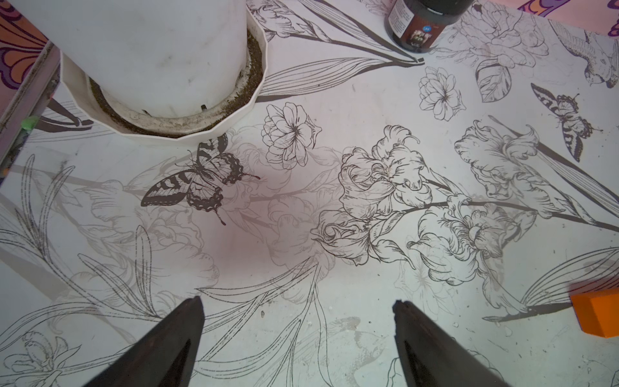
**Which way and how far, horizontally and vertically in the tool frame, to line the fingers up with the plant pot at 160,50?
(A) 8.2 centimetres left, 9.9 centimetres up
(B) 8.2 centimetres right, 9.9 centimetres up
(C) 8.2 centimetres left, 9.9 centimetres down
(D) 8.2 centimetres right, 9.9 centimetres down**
(A)

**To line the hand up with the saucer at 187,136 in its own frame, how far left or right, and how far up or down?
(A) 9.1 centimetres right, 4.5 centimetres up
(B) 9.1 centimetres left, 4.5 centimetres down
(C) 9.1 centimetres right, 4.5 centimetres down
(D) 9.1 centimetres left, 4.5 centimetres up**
(D)

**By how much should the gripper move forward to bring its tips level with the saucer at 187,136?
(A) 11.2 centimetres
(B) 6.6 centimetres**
(A)

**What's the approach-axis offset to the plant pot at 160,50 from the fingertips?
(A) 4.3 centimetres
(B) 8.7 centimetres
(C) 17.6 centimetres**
(B)

